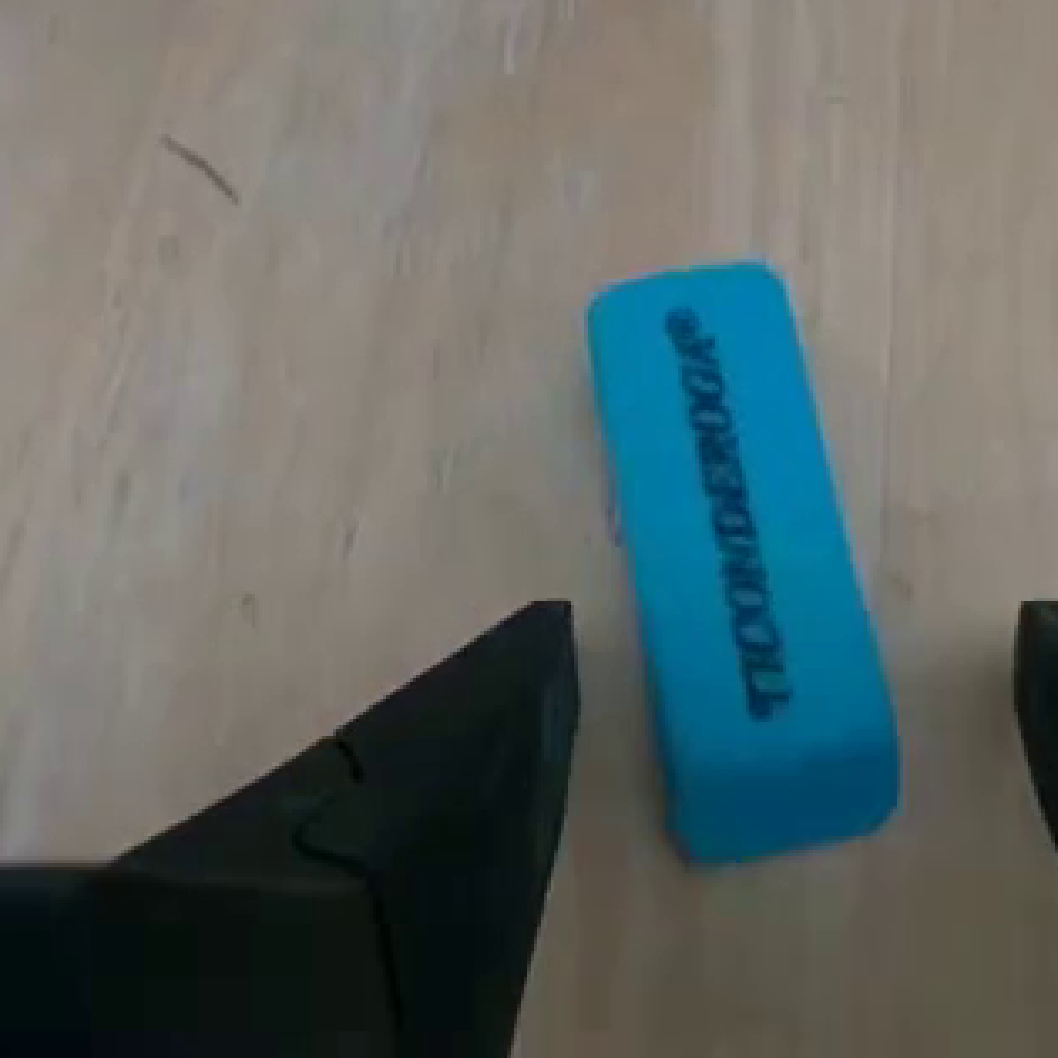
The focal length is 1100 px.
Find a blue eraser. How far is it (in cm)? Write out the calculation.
Position in the image: (754, 609)
Opposite edges: (695, 271), (794, 847)
Apparent span = √((794 - 695)² + (847 - 271)²) = 584 px
Real span ≈ 5.9 cm
Depth = focal length · real span / apparent span = 1100 · 5.9 / 584 = 11.1 cm
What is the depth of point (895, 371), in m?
0.12
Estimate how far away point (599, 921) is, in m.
0.10
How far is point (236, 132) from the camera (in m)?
0.13
